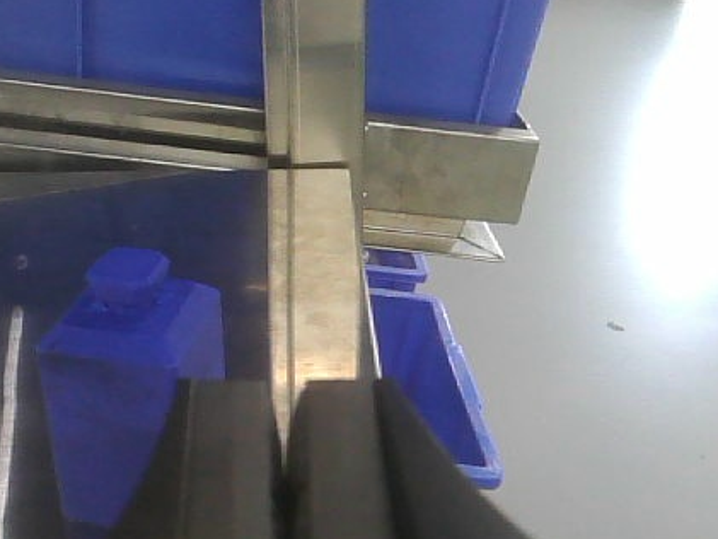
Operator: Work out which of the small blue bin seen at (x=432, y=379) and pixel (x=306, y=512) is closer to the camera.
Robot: Pixel (x=306, y=512).
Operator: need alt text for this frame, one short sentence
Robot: A gripper points toward a metal frame with blue containers around it and a grey floor to the right.
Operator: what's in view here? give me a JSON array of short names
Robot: ["blue block with a knob-like top", "blue open bins", "metal frame", "dark gripper fingers", "grey floor"]
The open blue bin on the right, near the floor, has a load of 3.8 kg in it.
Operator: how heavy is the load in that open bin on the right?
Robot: The load in it is 3.8 kg.
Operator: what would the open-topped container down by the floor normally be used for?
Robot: storing or carrying parts and small items
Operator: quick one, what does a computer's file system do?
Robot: It organises how files are stored, named and found on a drive.
